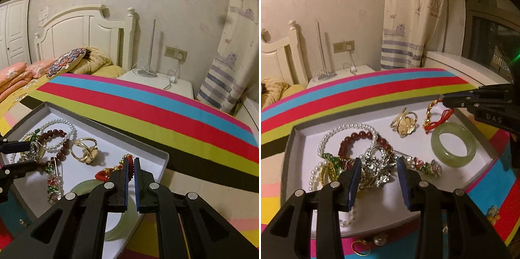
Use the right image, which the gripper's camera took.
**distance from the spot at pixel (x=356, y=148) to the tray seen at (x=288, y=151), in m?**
~0.10 m.

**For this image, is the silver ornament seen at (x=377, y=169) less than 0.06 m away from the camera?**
No.

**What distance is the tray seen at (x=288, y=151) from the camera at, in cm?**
~13 cm.

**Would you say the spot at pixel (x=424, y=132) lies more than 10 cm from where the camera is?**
Yes.

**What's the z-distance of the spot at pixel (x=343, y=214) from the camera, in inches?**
~4 in.

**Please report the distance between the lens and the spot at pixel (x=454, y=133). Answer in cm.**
~20 cm.

